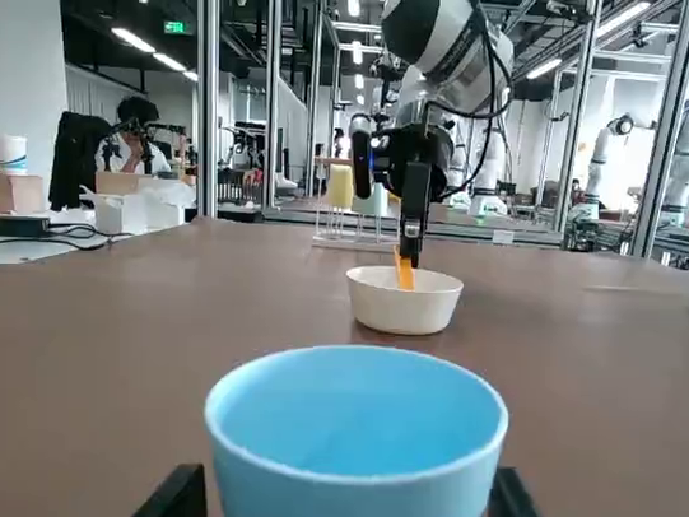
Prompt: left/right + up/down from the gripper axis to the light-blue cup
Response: 0.1 cm to the right; 0.3 cm up

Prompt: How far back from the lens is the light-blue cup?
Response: ~16.4 cm

